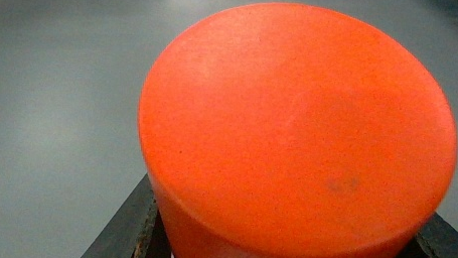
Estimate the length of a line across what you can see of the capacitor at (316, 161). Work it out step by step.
True size ≈ 4.7 cm
Endpoints: (145, 161), (456, 161)
Apparent size = 456 − 145 = 311 px
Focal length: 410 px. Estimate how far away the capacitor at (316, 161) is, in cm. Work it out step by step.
Depth = focal length × true size / apparent size = 410 × 4.7 / 311 = 6.2 cm
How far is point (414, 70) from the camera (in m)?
0.065
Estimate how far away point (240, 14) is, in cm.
7.0
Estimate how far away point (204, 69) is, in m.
0.064
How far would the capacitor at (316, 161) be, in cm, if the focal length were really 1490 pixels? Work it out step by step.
Depth = focal length × true size / apparent size = 1490 × 4.7 / 311 = 22.5 cm
